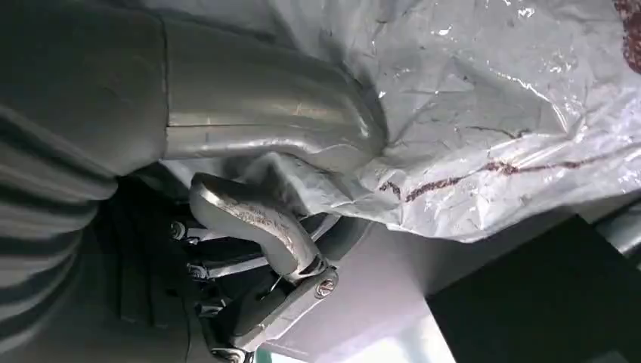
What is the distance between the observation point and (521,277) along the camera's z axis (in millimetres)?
282

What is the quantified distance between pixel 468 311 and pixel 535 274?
65mm

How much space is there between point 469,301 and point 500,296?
0.03 metres

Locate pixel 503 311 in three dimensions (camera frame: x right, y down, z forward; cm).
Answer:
(15.5, 10.8, 27.5)

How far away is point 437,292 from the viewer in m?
0.31

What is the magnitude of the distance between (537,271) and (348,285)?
0.17 m

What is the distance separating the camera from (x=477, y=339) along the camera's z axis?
0.901 ft

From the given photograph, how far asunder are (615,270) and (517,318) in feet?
0.27

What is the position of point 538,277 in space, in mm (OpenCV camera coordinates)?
(185, 79, 276)

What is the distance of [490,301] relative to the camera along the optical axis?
284 mm

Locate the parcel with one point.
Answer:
(484, 99)

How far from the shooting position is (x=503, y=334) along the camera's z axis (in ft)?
0.88

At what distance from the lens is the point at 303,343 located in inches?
11.27

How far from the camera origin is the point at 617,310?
24.0cm

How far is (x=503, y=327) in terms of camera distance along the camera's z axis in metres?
0.27
